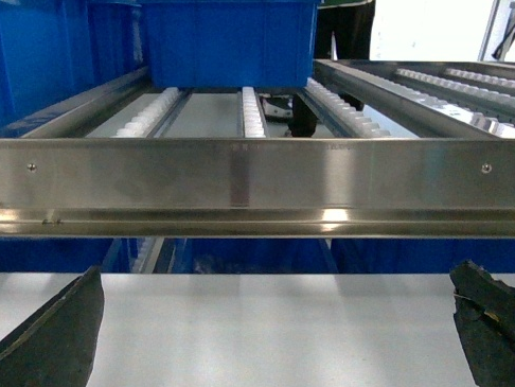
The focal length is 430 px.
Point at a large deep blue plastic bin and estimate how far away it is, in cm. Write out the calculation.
Location: (202, 45)
Edge pixels: (147, 40), (313, 40)
Apparent size = 313 - 147 = 166 px
Actual size ≈ 32.0 cm
Depth = focal length × actual size / apparent size = 430 × 32.0 / 166 = 82.9 cm
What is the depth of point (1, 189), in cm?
38.3
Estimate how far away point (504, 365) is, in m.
0.083
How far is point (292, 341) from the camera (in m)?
0.400
